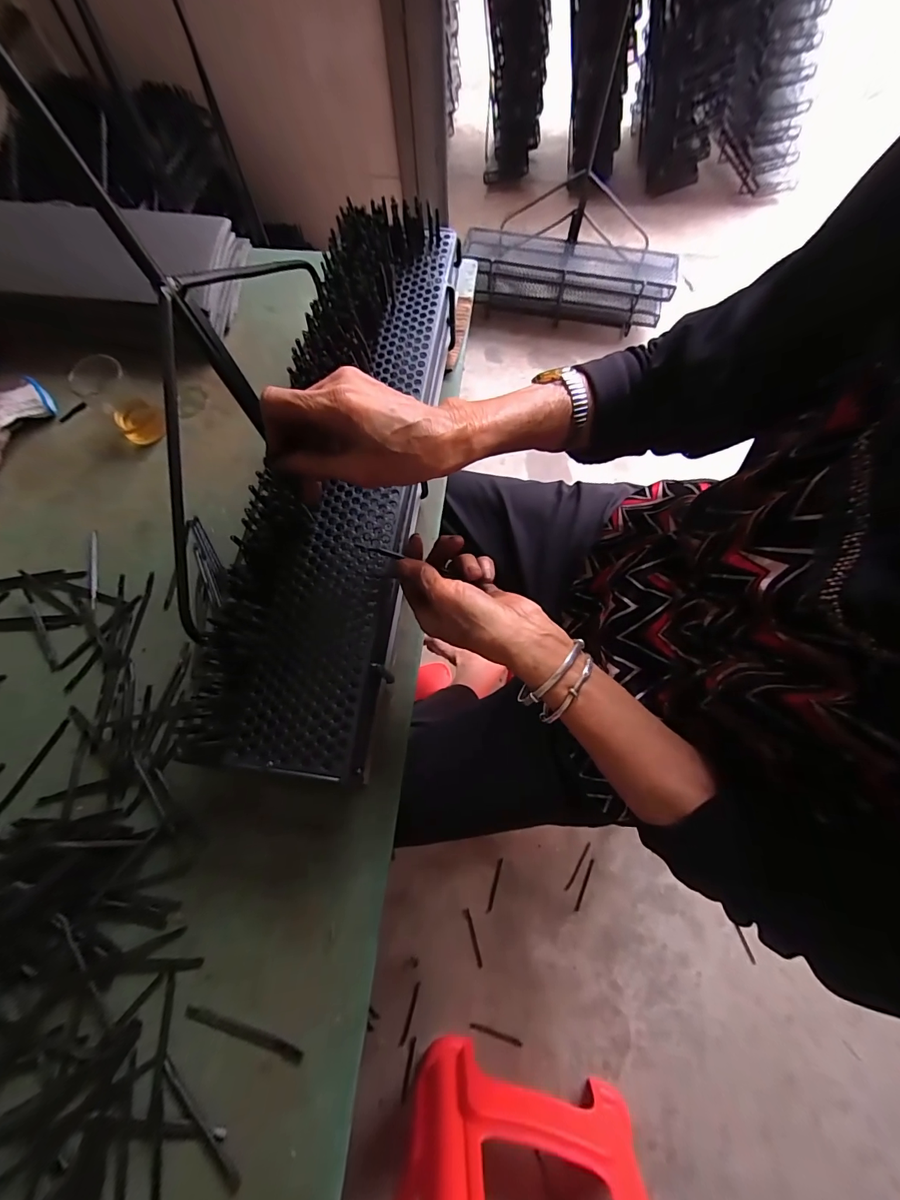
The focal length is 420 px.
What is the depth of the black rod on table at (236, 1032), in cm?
33.8
